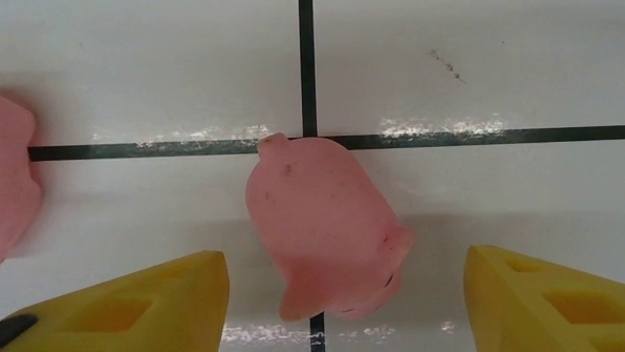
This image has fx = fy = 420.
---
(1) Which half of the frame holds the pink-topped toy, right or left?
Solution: Left.
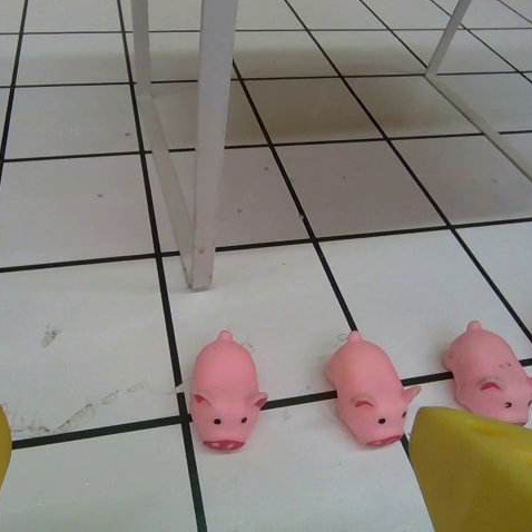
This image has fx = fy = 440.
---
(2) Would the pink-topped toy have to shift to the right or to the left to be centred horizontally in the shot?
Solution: Left.
